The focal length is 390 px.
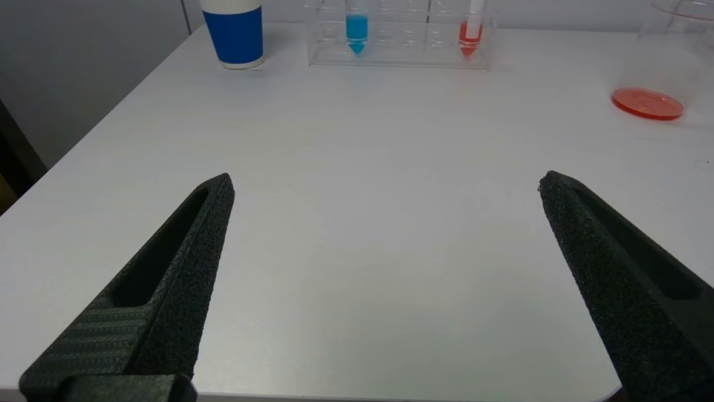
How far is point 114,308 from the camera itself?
0.073 meters

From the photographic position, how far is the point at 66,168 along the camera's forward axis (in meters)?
0.351

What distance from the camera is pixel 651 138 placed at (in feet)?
1.284

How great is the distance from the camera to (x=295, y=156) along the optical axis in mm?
365

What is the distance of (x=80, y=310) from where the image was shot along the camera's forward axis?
0.242 metres

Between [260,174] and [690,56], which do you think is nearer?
[260,174]

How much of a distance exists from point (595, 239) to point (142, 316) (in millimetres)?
99

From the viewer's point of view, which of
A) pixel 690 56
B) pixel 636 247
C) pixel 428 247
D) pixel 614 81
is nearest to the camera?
pixel 636 247

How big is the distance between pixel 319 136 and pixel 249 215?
0.122 m

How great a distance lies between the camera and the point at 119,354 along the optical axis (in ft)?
0.213

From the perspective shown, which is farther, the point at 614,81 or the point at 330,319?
the point at 614,81

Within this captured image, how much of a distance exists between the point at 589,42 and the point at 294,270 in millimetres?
595

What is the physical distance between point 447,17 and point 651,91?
332 mm

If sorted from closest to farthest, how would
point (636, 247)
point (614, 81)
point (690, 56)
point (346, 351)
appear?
point (636, 247), point (346, 351), point (690, 56), point (614, 81)

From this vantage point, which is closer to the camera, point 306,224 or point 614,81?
point 306,224

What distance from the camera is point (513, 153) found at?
0.370 metres

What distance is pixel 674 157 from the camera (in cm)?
36.6

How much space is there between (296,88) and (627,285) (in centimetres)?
43.7

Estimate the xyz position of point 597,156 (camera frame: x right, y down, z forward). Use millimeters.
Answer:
(230, -42, 367)

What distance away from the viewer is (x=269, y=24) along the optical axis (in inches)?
25.60

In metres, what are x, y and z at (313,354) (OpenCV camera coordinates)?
(-0.025, 0.087, 0.224)

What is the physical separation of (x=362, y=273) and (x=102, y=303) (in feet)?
0.657

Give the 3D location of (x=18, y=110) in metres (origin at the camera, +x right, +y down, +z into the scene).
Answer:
(-0.724, -0.193, 0.832)
